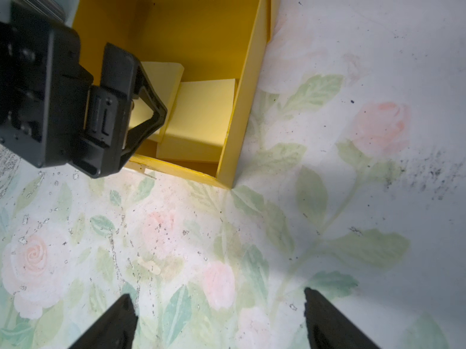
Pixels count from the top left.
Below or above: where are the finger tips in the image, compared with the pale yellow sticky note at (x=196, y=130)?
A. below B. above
A. below
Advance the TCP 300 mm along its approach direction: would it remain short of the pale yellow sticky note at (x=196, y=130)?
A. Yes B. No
B. No
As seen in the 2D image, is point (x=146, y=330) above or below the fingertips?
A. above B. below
B. below
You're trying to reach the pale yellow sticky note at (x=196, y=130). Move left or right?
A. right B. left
B. left
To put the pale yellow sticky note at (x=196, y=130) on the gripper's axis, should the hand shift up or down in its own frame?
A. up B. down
A. up
